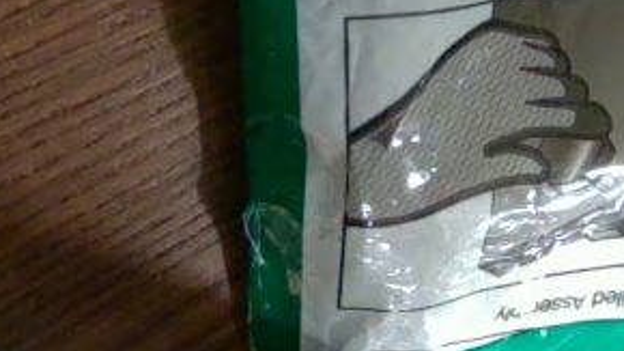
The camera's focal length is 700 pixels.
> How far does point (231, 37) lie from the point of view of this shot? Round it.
8 cm.
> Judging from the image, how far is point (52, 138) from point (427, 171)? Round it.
4 cm.
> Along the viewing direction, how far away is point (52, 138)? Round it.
7 cm.
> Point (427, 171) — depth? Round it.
8 cm.
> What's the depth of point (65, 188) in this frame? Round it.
7 cm.
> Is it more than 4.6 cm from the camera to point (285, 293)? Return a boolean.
True
